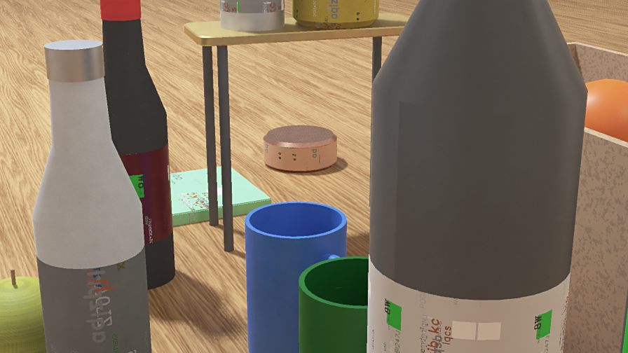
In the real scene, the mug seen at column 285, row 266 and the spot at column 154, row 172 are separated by 0.170 meters, point to point.
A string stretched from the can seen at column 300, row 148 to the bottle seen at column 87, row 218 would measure 0.529 meters.
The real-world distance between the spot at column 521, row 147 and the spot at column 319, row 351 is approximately 0.181 meters.
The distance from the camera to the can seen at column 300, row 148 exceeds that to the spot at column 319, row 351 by 0.525 meters.
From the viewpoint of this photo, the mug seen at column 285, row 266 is 0.578 meters away.
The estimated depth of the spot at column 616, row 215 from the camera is 0.521 meters.
